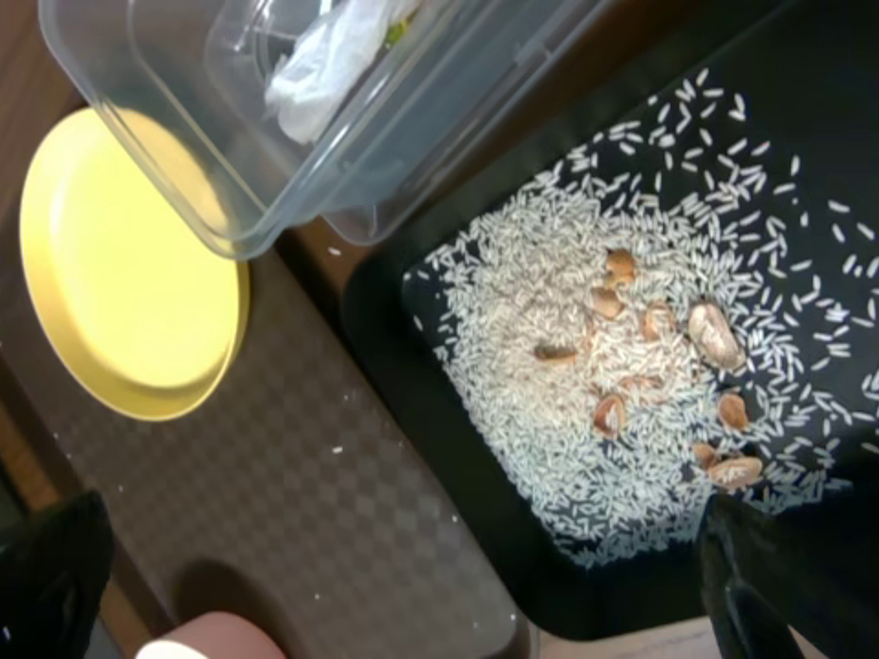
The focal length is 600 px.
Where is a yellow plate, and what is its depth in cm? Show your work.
Pixel: (138, 295)
Edges: (25, 185), (218, 380)
Apparent span = √((218 − 25)² + (380 − 185)²) = 274 px
Actual span ≈ 17.5 cm
Depth = focal length × actual span ÷ apparent span = 600 × 17.5 ÷ 274 = 38.3 cm
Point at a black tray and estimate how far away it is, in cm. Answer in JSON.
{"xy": [834, 48], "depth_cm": 19.4}
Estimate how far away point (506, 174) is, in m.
0.248
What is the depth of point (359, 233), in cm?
28.7
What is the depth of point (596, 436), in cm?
26.2
